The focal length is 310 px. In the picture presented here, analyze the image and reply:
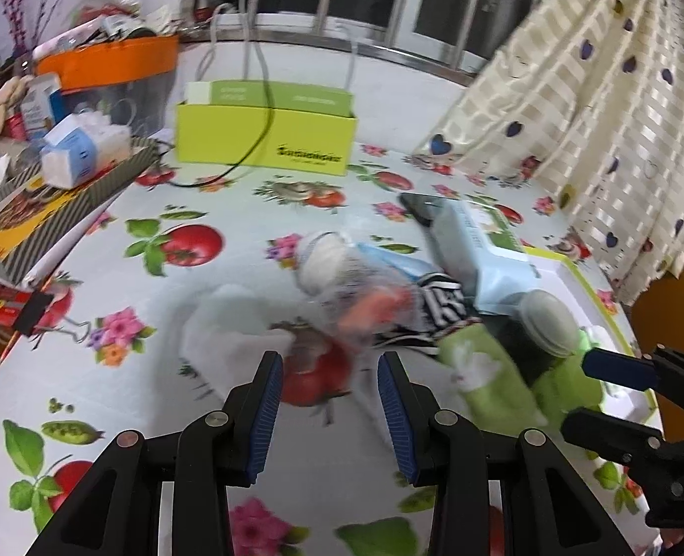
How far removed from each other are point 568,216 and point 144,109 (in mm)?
978

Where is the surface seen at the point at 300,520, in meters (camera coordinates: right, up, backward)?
(-0.022, -0.137, -0.131)

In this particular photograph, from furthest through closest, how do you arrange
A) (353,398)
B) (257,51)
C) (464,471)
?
(257,51) > (353,398) > (464,471)

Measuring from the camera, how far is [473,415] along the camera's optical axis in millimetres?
185

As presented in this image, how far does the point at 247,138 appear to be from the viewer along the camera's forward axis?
1.312 ft

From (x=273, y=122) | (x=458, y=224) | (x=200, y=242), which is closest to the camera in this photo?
(x=200, y=242)

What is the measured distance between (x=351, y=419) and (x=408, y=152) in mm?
579

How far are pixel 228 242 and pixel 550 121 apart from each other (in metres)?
0.657

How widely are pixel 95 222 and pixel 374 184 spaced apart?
1.311ft

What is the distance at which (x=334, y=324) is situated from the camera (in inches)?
7.44

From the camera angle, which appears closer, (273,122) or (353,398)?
(353,398)

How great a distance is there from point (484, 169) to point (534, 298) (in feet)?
1.620

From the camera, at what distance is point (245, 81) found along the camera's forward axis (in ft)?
1.165

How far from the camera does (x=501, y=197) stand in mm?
594

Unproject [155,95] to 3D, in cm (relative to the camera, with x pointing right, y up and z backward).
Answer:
(-37.0, 37.3, -45.1)

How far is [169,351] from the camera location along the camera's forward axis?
0.191 metres

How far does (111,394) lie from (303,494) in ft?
0.470

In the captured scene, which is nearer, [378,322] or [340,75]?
[378,322]

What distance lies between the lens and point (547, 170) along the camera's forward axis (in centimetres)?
58.4

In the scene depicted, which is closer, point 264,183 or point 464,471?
point 464,471

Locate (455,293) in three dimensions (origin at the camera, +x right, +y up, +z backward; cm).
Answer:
(9.6, -1.3, -24.9)

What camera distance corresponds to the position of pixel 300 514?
134 mm

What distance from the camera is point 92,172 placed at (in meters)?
0.312
